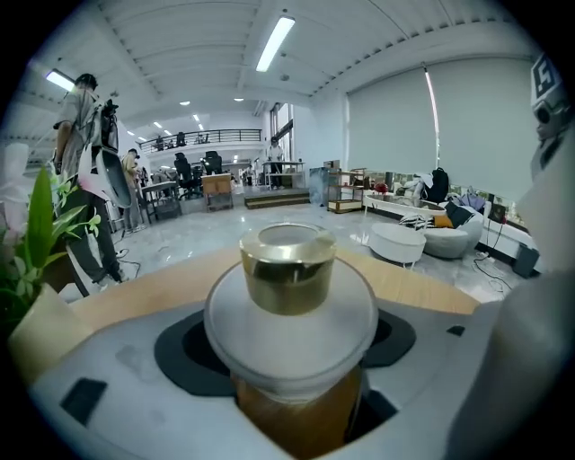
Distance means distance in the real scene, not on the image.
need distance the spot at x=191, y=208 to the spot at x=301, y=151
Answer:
3363 millimeters.
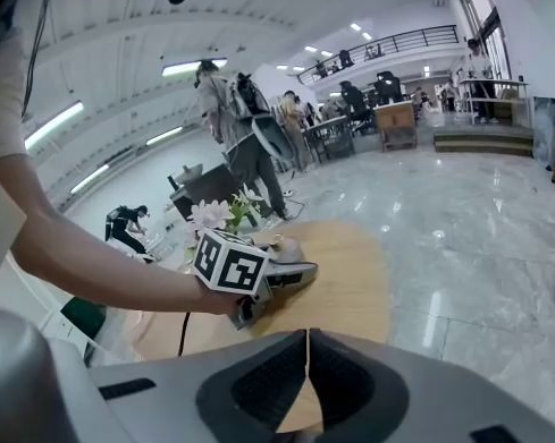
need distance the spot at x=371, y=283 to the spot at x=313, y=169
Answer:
3231 millimeters.
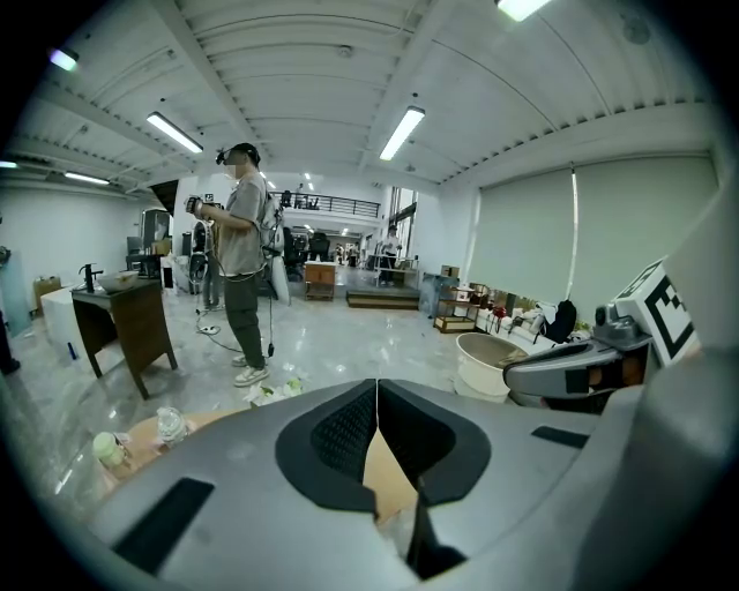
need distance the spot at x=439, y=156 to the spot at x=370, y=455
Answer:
3581 millimeters.
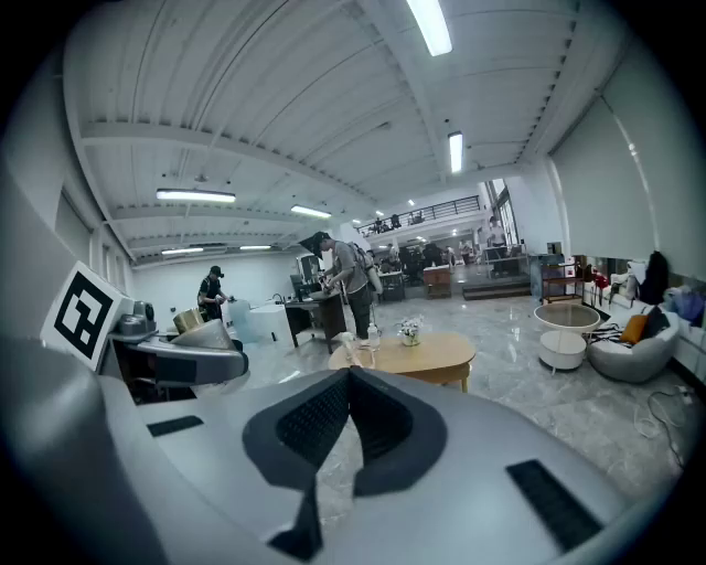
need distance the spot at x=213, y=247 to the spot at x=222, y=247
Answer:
273 millimeters.
